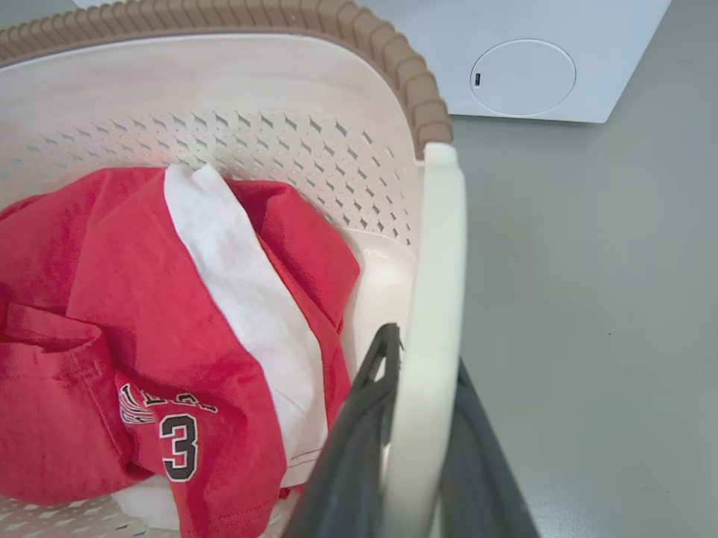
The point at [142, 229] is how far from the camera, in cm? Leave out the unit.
18
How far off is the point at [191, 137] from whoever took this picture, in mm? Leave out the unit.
179
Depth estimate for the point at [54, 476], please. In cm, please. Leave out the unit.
19
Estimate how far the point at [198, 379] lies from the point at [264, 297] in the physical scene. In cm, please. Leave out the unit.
5
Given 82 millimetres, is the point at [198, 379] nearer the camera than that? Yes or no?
No
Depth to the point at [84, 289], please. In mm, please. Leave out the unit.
187
